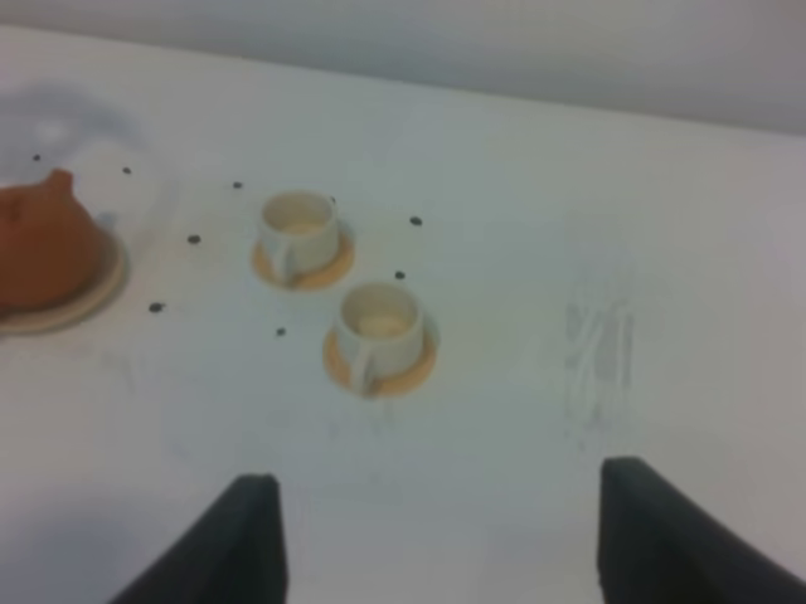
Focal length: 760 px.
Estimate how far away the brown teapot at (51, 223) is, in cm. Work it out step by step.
Physical size ≈ 8.5 cm
Edges: (51, 174), (51, 305)
Size in pixels = 305 - 174 = 131 px
Depth = focal length × physical size / size in pixels = 760 × 8.5 / 131 = 49.3 cm
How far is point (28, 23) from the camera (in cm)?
81.6
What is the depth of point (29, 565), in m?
0.38
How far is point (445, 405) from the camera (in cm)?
45.1
